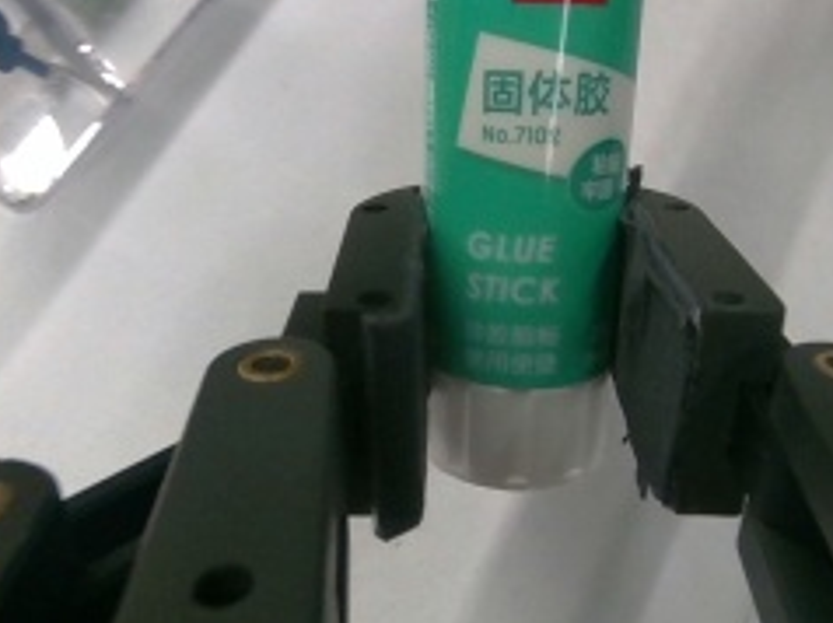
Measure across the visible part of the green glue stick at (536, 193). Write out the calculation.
True size ≈ 2.4 cm
Edges: (427, 186), (619, 200)
Size in pixels = √((619 - 427)² + (200 - 186)²) = 193 px
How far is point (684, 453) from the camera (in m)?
0.084
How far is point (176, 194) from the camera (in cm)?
19.4
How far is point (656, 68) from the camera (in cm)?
17.9
